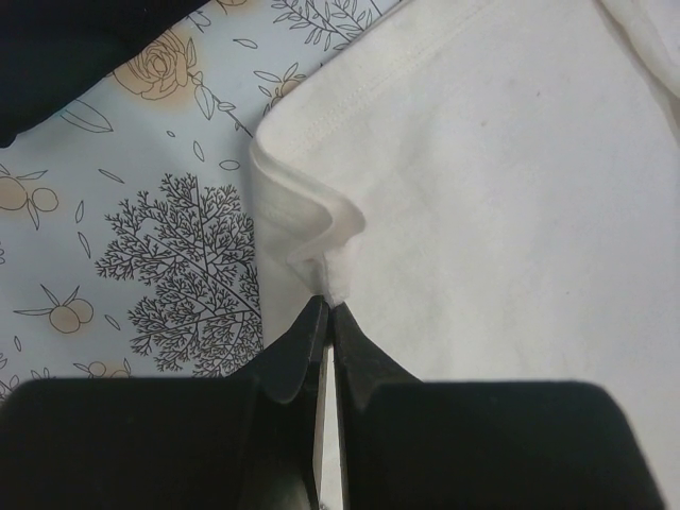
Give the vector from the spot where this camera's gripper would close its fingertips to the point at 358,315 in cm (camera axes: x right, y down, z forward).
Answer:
(1.3, 0.7, 3.5)

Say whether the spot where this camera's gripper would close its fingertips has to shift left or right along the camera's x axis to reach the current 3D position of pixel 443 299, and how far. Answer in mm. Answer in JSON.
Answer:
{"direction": "right", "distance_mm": 54}

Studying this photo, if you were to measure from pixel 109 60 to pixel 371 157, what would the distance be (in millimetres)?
100

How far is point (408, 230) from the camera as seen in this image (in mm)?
184

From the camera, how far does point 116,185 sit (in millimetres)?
149

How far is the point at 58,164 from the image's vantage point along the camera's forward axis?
0.468 feet

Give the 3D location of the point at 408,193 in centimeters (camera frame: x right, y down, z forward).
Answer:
(3.3, -2.8, 18.1)

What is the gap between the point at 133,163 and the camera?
0.149m

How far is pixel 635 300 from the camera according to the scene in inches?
9.14

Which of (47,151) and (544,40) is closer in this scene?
(47,151)

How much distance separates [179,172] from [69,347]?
0.077 m

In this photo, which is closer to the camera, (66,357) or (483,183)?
(66,357)

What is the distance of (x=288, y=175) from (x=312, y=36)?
54 millimetres

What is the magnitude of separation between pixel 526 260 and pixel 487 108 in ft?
0.249

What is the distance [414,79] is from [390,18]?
25mm

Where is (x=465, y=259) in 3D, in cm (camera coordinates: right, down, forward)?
(6.3, 0.0, 19.5)

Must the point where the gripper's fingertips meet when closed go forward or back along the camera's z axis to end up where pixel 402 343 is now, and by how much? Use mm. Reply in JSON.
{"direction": "forward", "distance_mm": 44}

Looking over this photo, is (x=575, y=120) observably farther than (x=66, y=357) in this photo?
Yes

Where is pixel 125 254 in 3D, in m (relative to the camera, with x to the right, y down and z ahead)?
(-0.076, -0.002, 0.154)

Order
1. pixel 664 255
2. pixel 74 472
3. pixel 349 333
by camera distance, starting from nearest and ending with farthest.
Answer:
pixel 74 472 < pixel 349 333 < pixel 664 255

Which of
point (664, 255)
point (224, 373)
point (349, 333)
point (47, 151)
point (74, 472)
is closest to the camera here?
point (74, 472)

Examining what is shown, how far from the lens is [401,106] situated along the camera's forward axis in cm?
17.3

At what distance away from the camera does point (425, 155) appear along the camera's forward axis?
7.07 inches

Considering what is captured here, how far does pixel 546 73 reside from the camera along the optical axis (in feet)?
0.621

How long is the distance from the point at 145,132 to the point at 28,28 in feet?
0.137

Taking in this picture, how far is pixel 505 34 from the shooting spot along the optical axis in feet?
0.591

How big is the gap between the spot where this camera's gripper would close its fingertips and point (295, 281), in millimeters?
24
